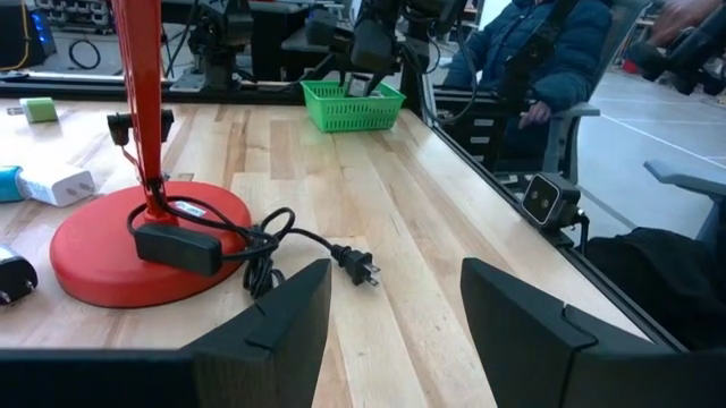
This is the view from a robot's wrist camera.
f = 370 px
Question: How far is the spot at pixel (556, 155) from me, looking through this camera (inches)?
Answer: 34.2 inches

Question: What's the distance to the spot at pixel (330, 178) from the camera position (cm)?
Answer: 45.0 centimetres

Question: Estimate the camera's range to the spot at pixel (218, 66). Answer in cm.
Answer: 63.2 centimetres

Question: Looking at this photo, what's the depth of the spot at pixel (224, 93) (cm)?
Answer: 65.3 centimetres

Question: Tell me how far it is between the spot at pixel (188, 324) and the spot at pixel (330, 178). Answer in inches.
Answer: 9.7 inches

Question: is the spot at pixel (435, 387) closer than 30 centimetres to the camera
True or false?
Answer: true

